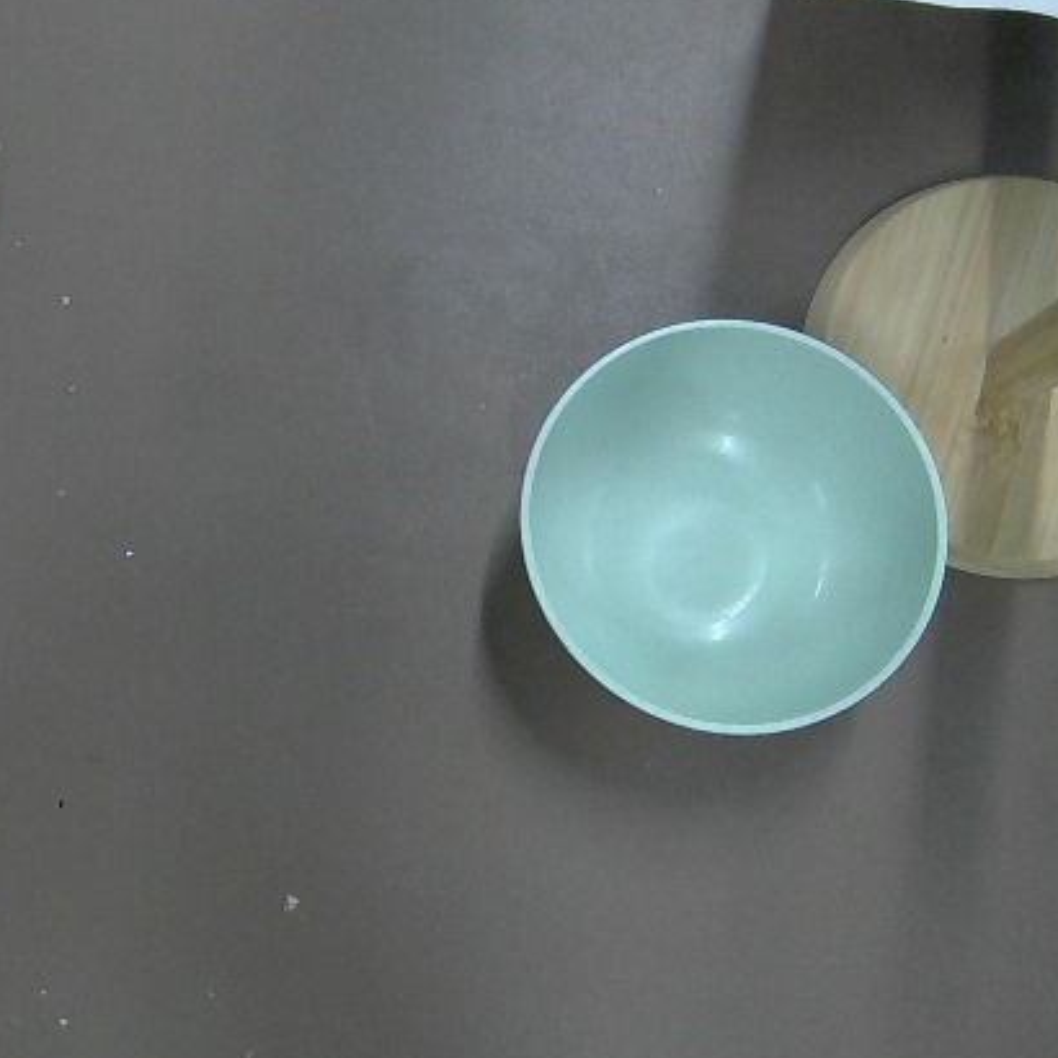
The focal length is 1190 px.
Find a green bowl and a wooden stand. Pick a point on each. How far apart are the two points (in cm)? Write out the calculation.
Green bowl: at (734, 532), depth ≈ 42.0 cm
Wooden stand: at (1020, 313), depth ≈ 43.1 cm
Offset across the image ≈ 13.4 cm
Depth offset = 43.1 − 42.0 = 1.1 cm
Total distance = √(offset across the image² + depth offset²) = √(13.4² + 1.1²) = 13.4 cm
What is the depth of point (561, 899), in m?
0.413
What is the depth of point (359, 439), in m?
0.443
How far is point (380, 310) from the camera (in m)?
0.451
